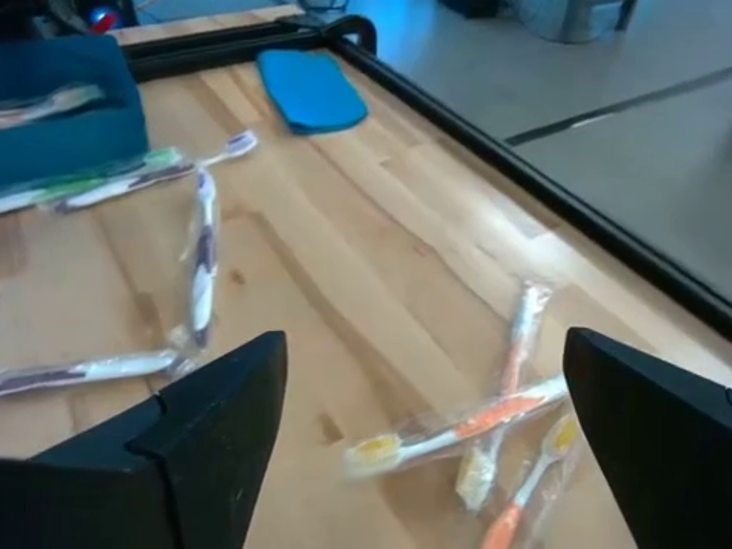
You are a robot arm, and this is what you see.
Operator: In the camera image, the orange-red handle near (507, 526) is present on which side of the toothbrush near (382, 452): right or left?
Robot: right
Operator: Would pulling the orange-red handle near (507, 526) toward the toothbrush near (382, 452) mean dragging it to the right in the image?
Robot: no
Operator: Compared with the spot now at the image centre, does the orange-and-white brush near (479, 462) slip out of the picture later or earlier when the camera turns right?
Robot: later
